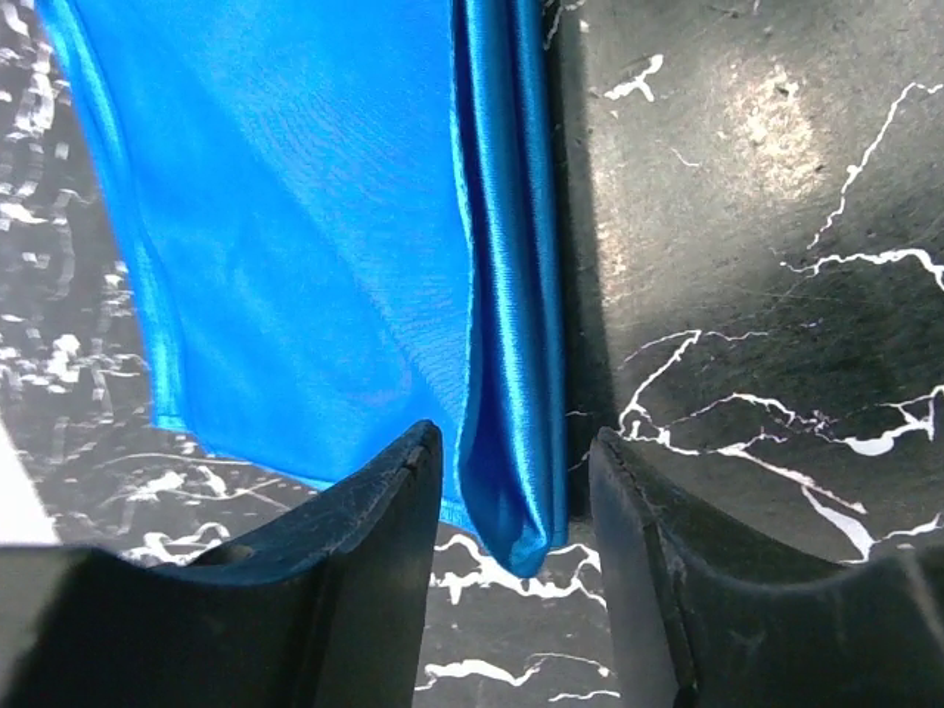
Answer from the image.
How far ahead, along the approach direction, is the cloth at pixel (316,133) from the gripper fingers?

111mm

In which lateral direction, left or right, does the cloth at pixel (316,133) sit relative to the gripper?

Left

